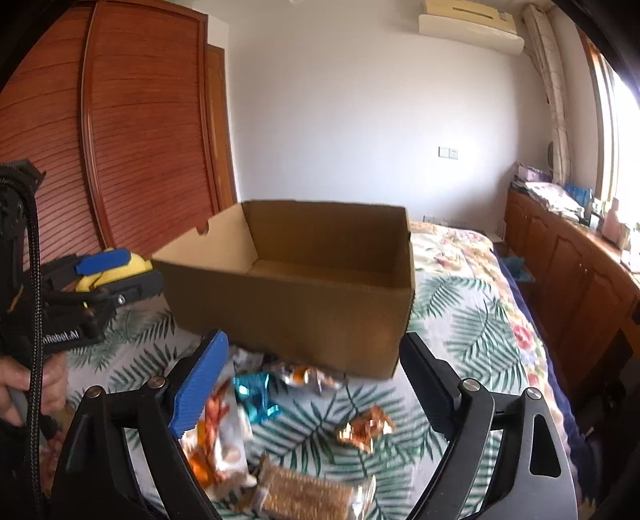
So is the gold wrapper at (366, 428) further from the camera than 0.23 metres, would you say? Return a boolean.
False

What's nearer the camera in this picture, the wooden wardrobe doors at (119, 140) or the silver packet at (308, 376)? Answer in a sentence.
Depth-wise, of the wooden wardrobe doors at (119, 140) and the silver packet at (308, 376), the nearer is the silver packet.

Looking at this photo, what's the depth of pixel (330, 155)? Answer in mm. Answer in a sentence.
The camera is separated from pixel (330, 155) by 1899 millimetres.

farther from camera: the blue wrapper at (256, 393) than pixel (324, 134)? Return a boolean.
False

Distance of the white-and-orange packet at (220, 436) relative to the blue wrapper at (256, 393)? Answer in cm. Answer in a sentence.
The 3D distance between the blue wrapper at (256, 393) and the white-and-orange packet at (220, 436) comes to 5.6 centimetres.

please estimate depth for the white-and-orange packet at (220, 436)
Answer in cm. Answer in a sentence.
The estimated depth of the white-and-orange packet at (220, 436) from the camera is 17.2 centimetres.

